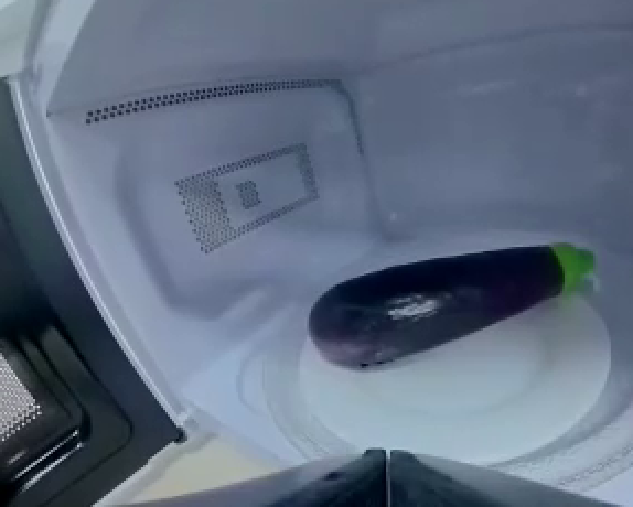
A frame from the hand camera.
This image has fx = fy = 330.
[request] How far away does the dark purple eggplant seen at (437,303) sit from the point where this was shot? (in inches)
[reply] 6.0 inches
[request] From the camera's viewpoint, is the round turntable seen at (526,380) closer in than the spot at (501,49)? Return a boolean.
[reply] true
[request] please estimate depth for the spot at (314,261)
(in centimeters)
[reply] 31.0 centimeters
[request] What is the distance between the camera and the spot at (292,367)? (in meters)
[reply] 0.216 meters
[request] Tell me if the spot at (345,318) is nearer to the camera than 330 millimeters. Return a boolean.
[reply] true
